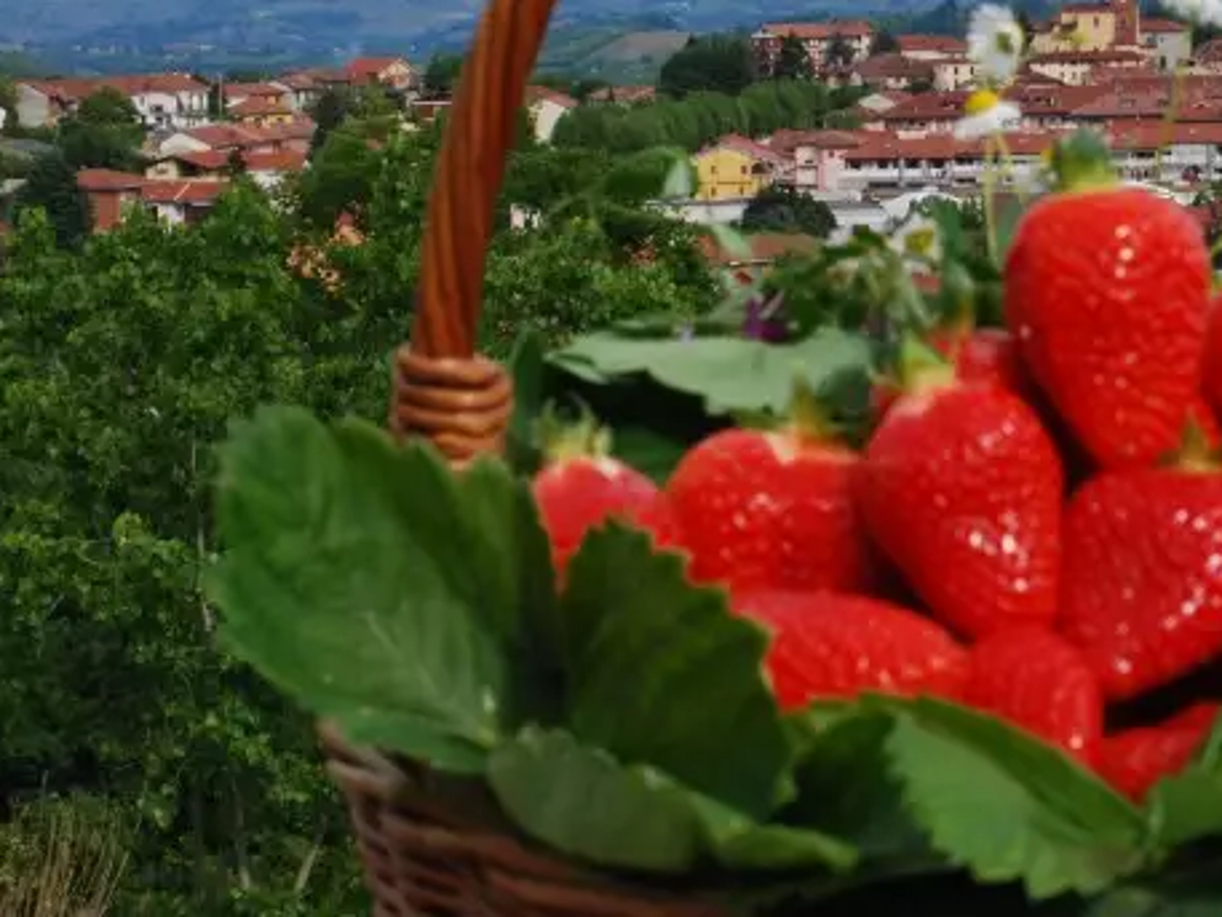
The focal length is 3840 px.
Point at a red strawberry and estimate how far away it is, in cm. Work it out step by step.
Position in the image: (1111, 308)
Opposite edges: (1081, 135), (1137, 463)
Size in pixels = sqrt((1137 - 1081)**2 + (463 - 135)**2) = 333 px
Real size ~ 5.3 cm
Depth = focal length * real size / size in pixels = 3840 * 5.3 / 333 = 61.1 cm
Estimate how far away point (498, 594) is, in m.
0.574
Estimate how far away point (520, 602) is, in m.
0.574
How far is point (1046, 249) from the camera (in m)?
0.615
